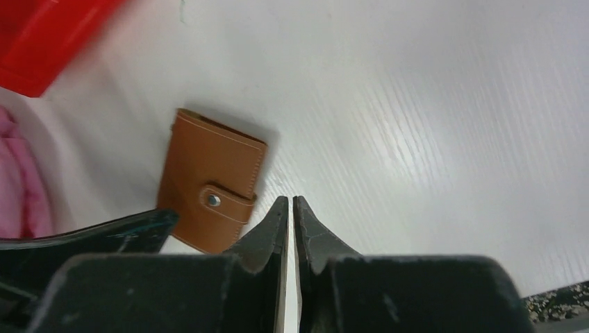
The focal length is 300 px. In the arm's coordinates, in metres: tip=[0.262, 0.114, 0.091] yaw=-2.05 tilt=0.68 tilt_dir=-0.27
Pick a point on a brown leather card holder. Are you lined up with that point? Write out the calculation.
Brown leather card holder: at (215, 155)
Where the gripper would land if it went straight down: (309, 165)
Gap right in the image ~ -0.068 m
Gap up in the image ~ 0.009 m
Image right, in the arm's axes = (cos(yaw), sin(yaw)) = (cos(-2.05), sin(-2.05)) = (-0.461, -0.887)
Image up, in the arm's axes = (-sin(yaw), cos(yaw)) = (0.887, -0.461)
Move = gap right * image right + gap up * image up = -0.068 * (-0.461, -0.887) + 0.009 * (0.887, -0.461) = (0.039, 0.056) m
Target = tip + move = (0.262, 0.114) + (0.039, 0.056) = (0.301, 0.170) m
Length of the move = sqrt(0.039**2 + 0.056**2) = 0.068 m
Lined up (within 0.02 m)? 0.068 >= 0.02, so no
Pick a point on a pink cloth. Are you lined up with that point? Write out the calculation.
Pink cloth: at (25, 213)
Where the gripper would land if it went straight down: (309, 165)
Gap right in the image ~ -0.239 m
Gap up in the image ~ -0.044 m
Image right, in the arm's axes = (cos(yaw), sin(yaw)) = (cos(-2.05), sin(-2.05)) = (-0.461, -0.887)
Image up, in the arm's axes = (-sin(yaw), cos(yaw)) = (0.887, -0.461)
Move = gap right * image right + gap up * image up = -0.239 * (-0.461, -0.887) + (-0.044) * (0.887, -0.461) = (0.071, 0.232) m
Target = tip + move = (0.262, 0.114) + (0.071, 0.232) = (0.333, 0.346) m
Length of the move = sqrt(0.071**2 + 0.232**2) = 0.243 m
Lined up (within 0.02 m)? 0.243 >= 0.02, so no
